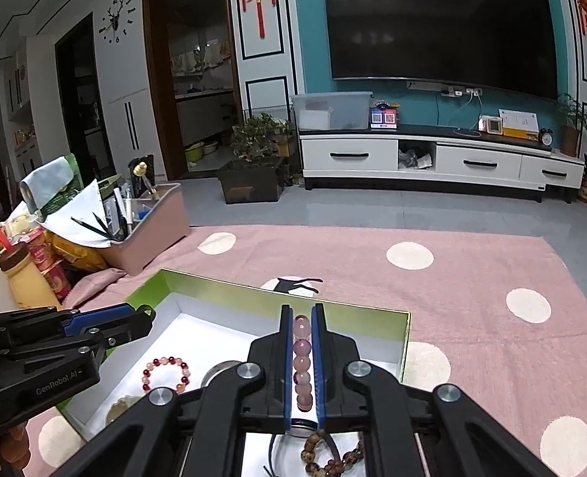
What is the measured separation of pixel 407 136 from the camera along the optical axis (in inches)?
60.56

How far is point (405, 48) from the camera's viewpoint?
4.817ft

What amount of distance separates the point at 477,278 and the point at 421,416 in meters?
0.356

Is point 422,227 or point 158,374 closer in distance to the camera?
point 158,374

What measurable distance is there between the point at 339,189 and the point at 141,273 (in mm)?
1576

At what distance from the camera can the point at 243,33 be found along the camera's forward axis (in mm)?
1711

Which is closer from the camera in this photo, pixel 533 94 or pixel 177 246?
pixel 177 246

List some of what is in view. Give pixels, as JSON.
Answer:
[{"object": "pink-purple bead bracelet", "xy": [302, 367]}, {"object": "red bead bracelet", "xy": [167, 374]}]

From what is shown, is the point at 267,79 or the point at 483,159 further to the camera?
the point at 267,79

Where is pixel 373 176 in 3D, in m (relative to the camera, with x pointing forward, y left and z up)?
(1.714, -0.491, 0.381)

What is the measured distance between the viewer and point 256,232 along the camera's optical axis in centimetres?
52.0

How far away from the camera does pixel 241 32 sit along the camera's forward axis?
1.710 metres

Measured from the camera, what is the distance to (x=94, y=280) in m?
0.399

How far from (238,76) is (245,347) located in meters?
2.110

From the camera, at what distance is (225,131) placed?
362.5 cm

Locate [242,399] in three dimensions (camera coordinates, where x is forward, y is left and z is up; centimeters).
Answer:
(6.9, 1.4, -4.3)

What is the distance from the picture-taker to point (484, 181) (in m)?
1.502

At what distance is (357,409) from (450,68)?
2.042m
